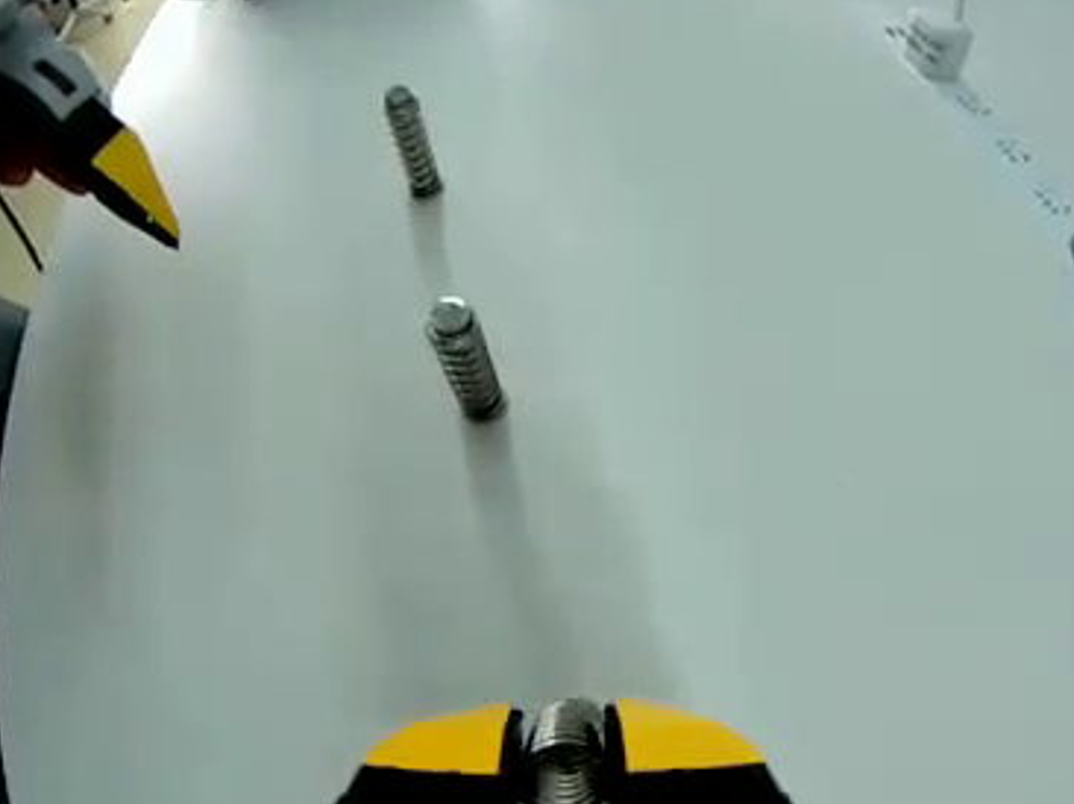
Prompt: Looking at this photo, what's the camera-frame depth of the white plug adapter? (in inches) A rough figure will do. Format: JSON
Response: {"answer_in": 11}

